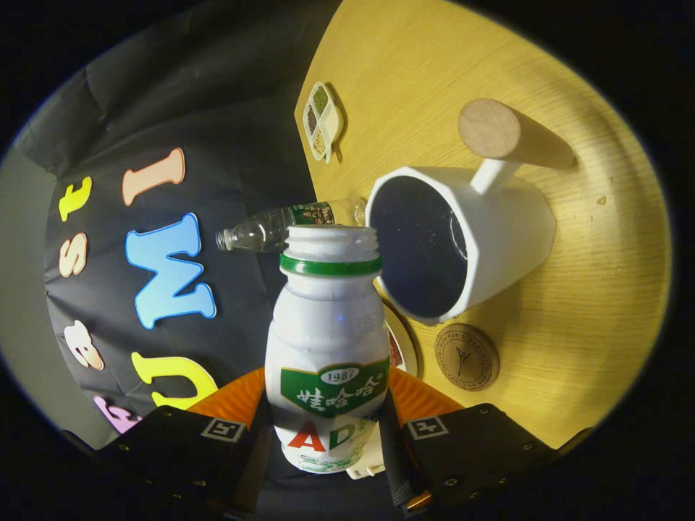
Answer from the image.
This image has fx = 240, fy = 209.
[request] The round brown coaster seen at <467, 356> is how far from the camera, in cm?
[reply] The depth is 22.3 centimetres.
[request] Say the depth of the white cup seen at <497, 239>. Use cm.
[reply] Its depth is about 8.8 centimetres.
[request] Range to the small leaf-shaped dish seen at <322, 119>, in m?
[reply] About 0.388 metres from the camera.
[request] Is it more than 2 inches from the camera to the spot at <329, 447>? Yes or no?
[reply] Yes
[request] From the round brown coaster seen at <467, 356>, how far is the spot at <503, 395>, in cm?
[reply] approx 7.6 centimetres
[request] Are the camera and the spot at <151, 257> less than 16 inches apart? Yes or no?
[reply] No
